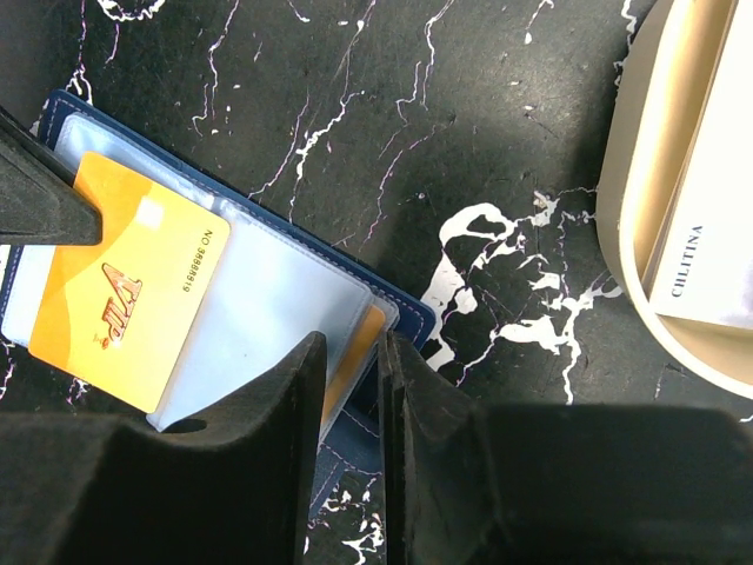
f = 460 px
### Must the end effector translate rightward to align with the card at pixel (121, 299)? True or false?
false

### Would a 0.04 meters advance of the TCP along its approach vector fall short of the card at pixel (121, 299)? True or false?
false

